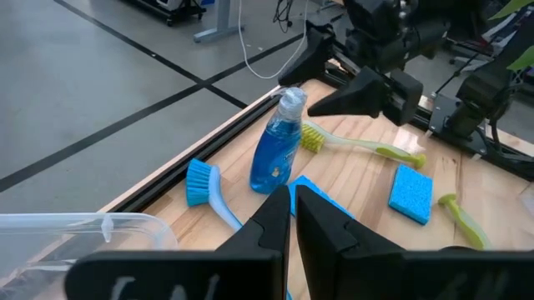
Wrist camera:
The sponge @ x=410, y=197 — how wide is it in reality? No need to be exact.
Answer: Around 0.07 m.
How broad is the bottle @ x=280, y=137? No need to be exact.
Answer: Around 0.05 m.
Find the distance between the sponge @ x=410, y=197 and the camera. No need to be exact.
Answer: Around 0.45 m.
